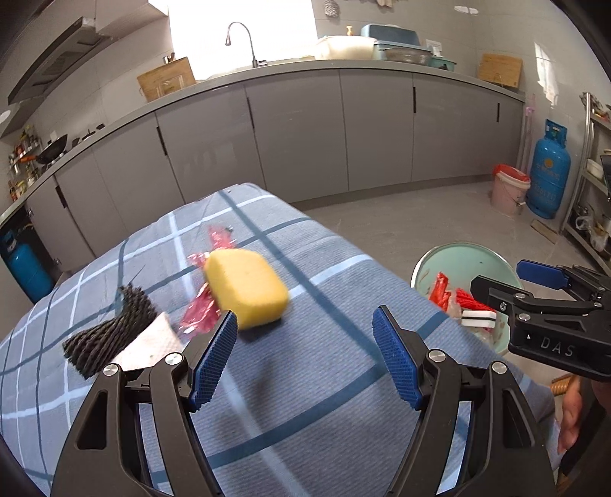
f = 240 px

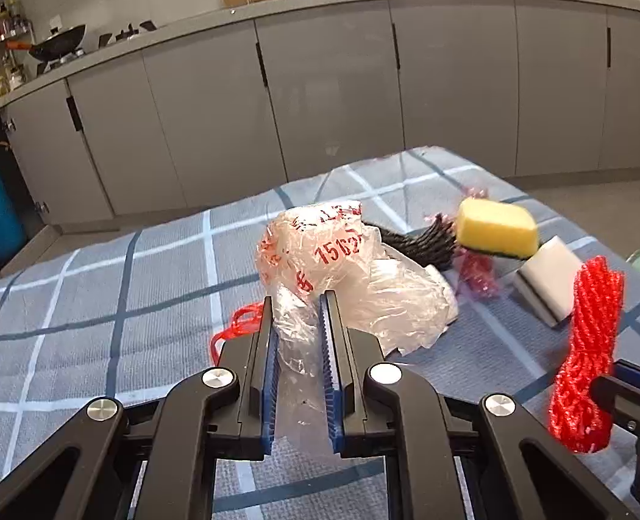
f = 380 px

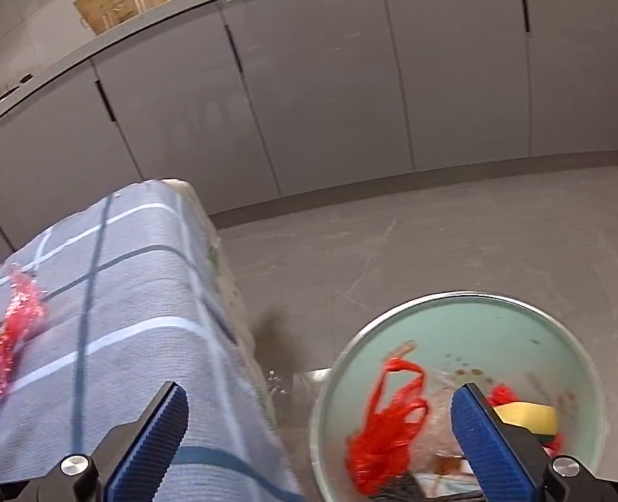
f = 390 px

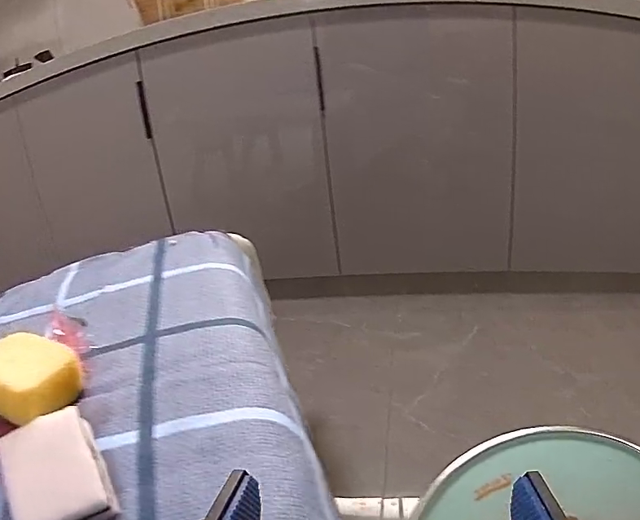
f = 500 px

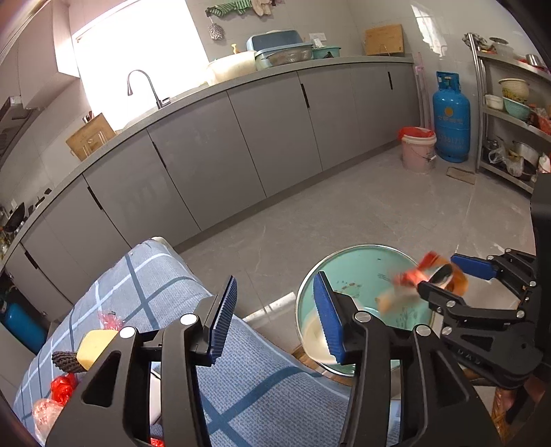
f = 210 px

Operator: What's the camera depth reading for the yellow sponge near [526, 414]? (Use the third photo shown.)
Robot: 9.2 inches or so.
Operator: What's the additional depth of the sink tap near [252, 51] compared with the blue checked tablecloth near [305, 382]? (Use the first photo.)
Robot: I'd say 33.3 inches.
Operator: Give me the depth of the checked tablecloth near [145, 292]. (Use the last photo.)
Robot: Its depth is about 10.9 inches.
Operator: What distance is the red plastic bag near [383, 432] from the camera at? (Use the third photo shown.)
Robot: Maybe 11.2 inches.
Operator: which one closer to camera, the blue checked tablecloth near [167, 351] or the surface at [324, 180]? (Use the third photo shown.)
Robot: The nearer one is the blue checked tablecloth near [167, 351].
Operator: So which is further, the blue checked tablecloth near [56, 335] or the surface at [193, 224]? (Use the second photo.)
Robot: The surface at [193, 224] lies farther out.
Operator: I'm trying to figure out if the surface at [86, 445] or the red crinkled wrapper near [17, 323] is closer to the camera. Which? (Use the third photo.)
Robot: The surface at [86, 445] sits closer.
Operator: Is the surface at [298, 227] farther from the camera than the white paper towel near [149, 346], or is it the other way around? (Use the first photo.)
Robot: That's the surface at [298, 227].
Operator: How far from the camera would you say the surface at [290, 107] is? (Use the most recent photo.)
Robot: Close to 40.2 inches.
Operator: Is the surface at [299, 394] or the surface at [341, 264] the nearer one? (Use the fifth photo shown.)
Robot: That's the surface at [299, 394].
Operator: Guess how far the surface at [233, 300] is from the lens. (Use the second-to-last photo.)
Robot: About 15.8 inches from the camera.
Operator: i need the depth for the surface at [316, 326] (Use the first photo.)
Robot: 7.4 inches.
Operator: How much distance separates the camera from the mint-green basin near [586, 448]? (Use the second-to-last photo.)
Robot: I'd say 12.5 inches.
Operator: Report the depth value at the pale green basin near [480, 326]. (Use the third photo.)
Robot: 12.4 inches.
